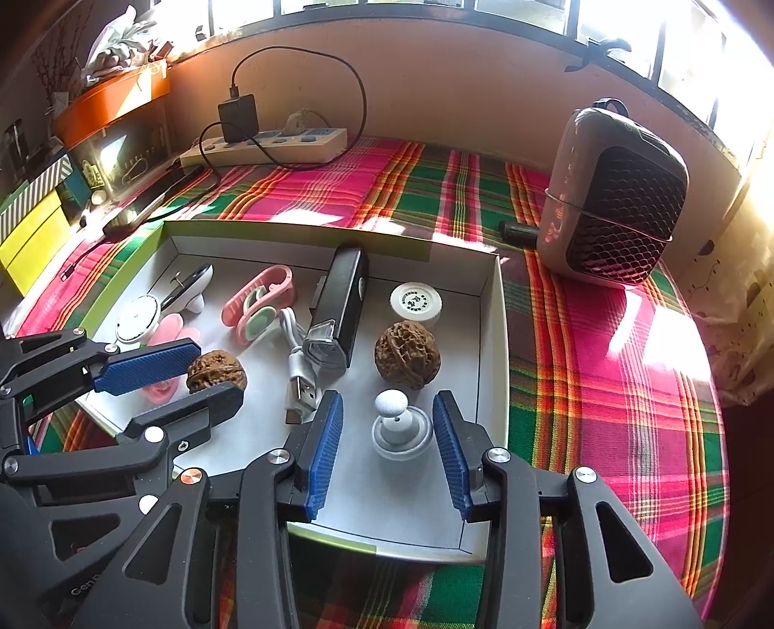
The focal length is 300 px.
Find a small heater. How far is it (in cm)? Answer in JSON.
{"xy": [617, 190], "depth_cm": 12.9}
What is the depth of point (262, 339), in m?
0.15
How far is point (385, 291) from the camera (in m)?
0.18
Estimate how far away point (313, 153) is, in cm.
29.6
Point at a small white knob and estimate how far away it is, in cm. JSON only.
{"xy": [391, 402], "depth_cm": 10.9}
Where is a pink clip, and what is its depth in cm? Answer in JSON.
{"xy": [278, 278], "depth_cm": 16.4}
